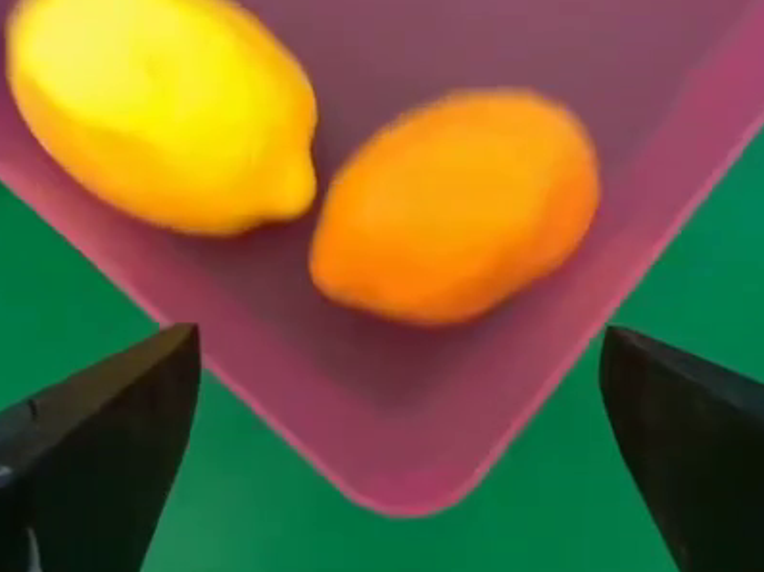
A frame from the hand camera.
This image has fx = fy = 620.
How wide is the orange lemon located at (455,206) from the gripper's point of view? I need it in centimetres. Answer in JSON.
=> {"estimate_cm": 5.6}
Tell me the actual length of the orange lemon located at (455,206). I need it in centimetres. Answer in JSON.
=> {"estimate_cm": 8.1}
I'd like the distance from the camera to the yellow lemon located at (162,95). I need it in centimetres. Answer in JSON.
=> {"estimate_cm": 15.4}
